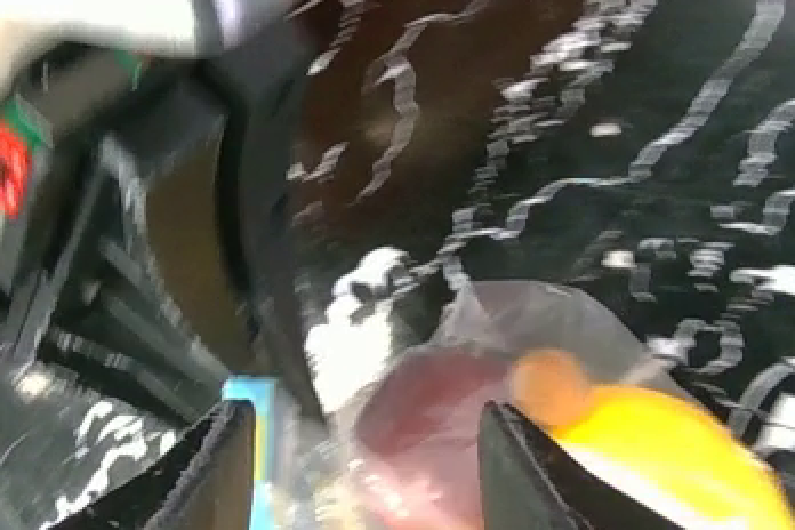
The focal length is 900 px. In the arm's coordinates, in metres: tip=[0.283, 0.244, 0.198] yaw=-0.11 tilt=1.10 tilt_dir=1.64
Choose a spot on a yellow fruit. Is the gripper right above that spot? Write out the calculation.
Yellow fruit: pixel (652, 444)
Going straight down, the gripper lands at: (538, 456)
Error right in the image ≈ 0.042 m
Error up in the image ≈ 0.001 m
Image right, in the arm's axes = (cos(yaw), sin(yaw)) = (cos(-0.11), sin(-0.11)) = (0.994, -0.110)
Image up, in the arm's axes = (-sin(yaw), cos(yaw)) = (0.110, 0.994)
Move = error right * image right + error up * image up = 0.042 * (0.994, -0.110) + 0.001 * (0.110, 0.994) = (0.042, -0.004) m
New position = tip + move = (0.283, 0.244) + (0.042, -0.004) = (0.325, 0.240) m
Distance to move = sqrt(0.042^2 + (-0.004)^2) = 0.042 m
Lined up (within 0.02 m)? 0.042 >= 0.02, so no
